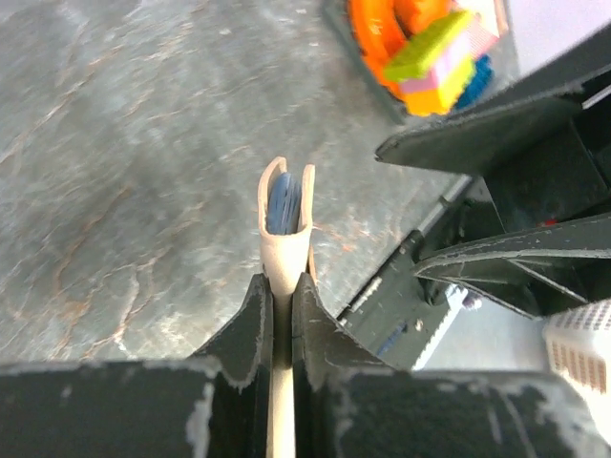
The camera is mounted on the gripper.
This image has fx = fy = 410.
(1) Kindly provide the distance between the holder at (285, 253) and the spot at (560, 177). Tell me briefly.
Solution: Around 15.3 cm.
(2) From this vantage point, how far off is the spot at (156, 32)? Tell me briefly.
Solution: Estimated at 22.0 cm.
(3) What is the depth separation between the holder at (285, 253) and the spot at (511, 247), the farther of the two? Answer in a sentence.
Solution: I'd say 4.1 cm.
(4) Estimate how far the spot at (190, 31) lies from the spot at (244, 151) in the physical scene. Tell me briefly.
Solution: approx 7.6 cm
(5) Who is nearer to the camera, the spot at (139, 281) or the spot at (244, 151)? Answer in a sentence.
Solution: The spot at (139, 281) is closest.
(6) How far is the spot at (560, 177) from where the picture was taken? Tell me briefly.
Solution: Around 19.8 cm.
(7) Out of the spot at (425, 191) and the spot at (190, 31), which is closer in? Answer in a sentence.
Solution: That would be the spot at (190, 31).
